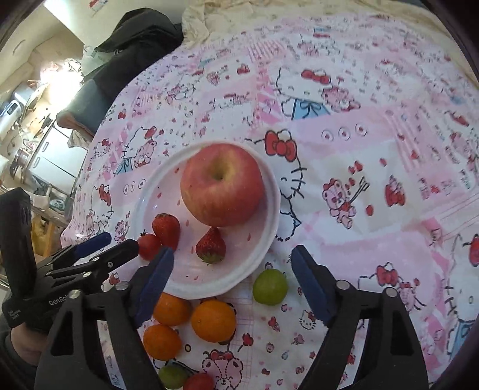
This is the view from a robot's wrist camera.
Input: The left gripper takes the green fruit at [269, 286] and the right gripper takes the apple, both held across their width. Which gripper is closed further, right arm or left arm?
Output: left arm
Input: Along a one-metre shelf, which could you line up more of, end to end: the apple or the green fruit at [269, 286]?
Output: the green fruit
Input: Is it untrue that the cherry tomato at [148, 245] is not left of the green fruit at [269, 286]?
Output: yes
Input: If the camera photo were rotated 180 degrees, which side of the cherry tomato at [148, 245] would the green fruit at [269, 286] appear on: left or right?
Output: left
